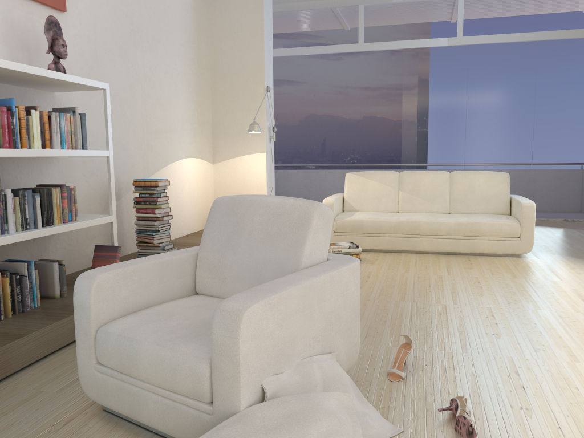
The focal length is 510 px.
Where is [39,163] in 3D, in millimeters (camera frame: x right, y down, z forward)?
(-1767, -385, 3542)

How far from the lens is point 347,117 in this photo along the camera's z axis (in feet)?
45.8

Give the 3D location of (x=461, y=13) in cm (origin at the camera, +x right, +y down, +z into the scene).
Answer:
(262, -318, 784)

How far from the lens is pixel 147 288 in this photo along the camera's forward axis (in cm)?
225

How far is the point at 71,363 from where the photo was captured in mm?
2583

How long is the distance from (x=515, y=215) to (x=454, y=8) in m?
4.70

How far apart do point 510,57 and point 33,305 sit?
24.5 ft

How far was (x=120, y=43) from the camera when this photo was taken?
175 inches

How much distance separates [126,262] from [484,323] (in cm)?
217

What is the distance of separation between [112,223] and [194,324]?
1926 millimetres

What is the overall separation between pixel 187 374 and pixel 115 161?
3109 millimetres

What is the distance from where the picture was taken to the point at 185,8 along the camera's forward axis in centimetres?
561

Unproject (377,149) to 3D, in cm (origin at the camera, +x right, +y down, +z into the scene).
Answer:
(245, -200, 1450)

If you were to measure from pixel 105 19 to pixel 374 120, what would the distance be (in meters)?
10.9

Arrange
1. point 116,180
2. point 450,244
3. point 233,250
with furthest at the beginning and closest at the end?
1. point 450,244
2. point 116,180
3. point 233,250

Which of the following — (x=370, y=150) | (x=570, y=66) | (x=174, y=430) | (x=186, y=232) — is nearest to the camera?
(x=174, y=430)

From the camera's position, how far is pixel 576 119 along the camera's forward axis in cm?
764

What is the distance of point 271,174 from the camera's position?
6485 millimetres

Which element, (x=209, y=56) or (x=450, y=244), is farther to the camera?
(x=209, y=56)

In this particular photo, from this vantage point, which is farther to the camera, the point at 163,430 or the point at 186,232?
the point at 186,232

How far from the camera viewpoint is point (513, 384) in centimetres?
231

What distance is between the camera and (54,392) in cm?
227

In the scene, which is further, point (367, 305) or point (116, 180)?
point (116, 180)
